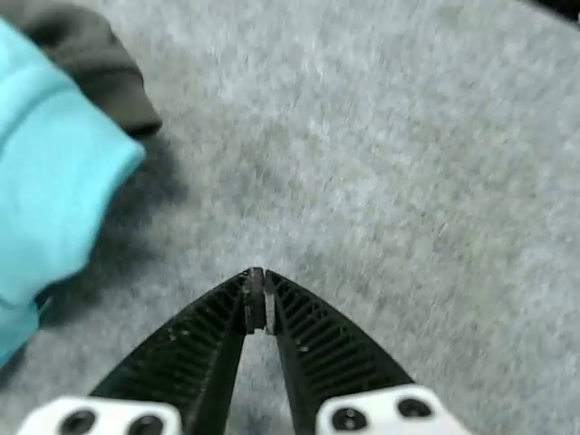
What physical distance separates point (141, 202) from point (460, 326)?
133 millimetres

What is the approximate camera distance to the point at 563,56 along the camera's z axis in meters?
0.186

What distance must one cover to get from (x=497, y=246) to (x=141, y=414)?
0.147 meters

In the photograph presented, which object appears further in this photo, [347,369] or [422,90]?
[422,90]

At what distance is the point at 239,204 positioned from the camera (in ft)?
0.542

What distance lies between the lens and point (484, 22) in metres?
0.188

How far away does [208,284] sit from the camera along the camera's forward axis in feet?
0.518

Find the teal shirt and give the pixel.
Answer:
[45,181]

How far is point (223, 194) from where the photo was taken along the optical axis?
16.6cm

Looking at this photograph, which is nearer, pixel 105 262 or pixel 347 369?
pixel 347 369

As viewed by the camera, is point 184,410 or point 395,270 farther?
point 395,270

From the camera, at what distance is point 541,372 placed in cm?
15.6

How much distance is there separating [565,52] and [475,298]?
122 millimetres

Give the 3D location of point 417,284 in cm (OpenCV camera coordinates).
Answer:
(5.4, 2.8, 16.1)

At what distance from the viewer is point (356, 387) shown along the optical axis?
0.274 feet

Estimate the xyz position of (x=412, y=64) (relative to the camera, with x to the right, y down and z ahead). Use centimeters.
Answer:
(5.9, -6.5, 18.2)

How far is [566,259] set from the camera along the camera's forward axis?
0.544 ft

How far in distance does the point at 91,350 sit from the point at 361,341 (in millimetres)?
105
